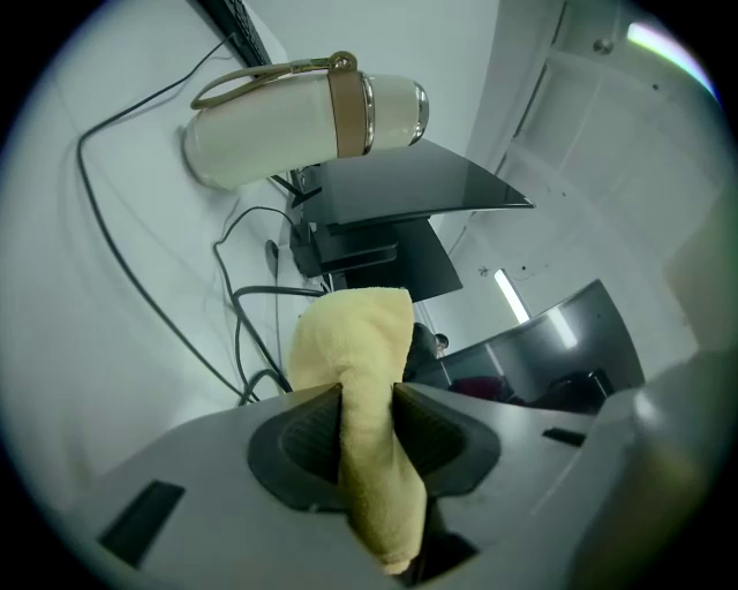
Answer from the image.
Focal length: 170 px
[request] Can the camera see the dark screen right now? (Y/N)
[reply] Y
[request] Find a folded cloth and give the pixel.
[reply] (349, 357)
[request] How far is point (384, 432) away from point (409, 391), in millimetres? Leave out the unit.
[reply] 28
